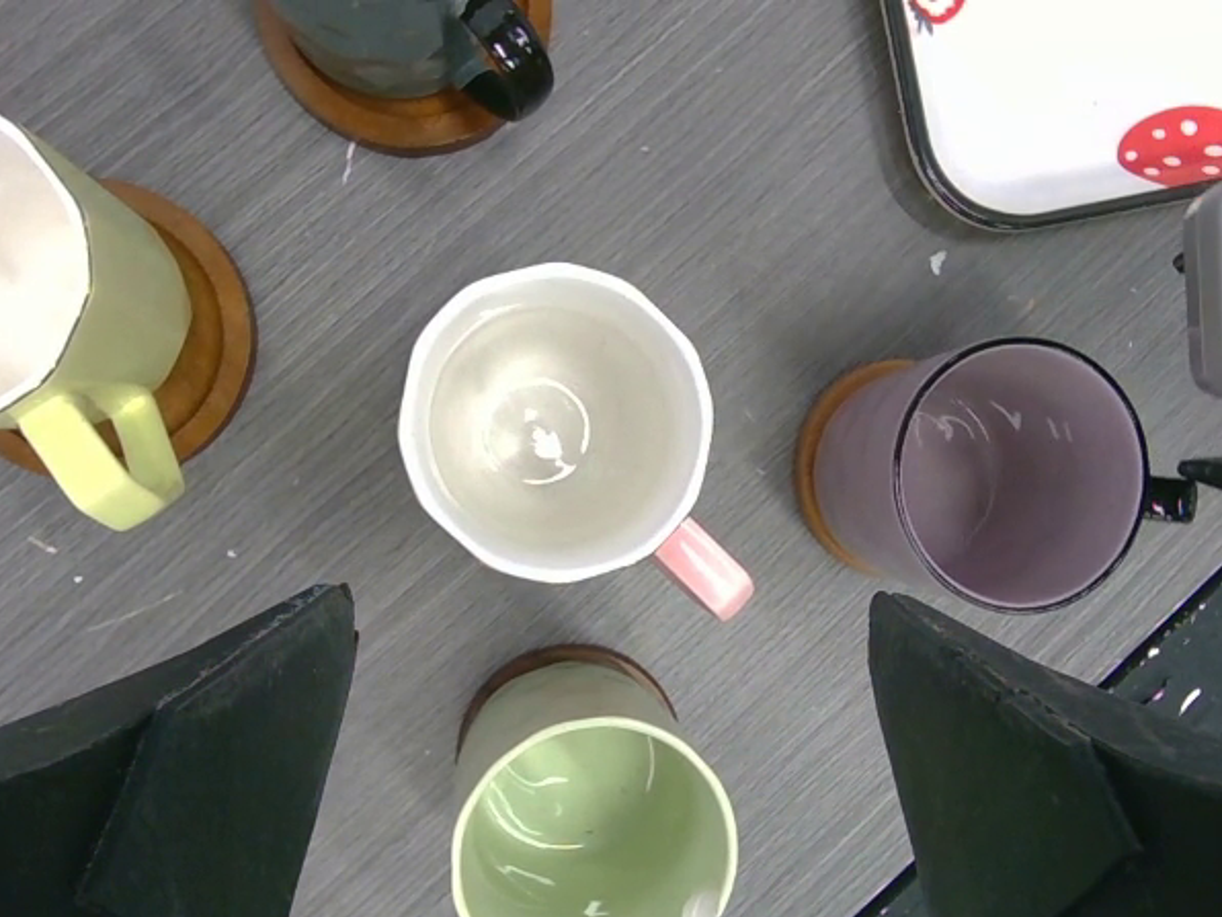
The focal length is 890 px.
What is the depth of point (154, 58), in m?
0.325
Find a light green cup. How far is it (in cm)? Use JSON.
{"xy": [595, 825], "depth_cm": 35.1}
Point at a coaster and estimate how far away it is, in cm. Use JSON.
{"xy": [409, 128], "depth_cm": 32.8}
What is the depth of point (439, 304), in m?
0.344
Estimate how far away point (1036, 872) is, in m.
0.089
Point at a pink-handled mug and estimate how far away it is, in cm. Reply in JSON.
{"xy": [560, 405], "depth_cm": 34.0}
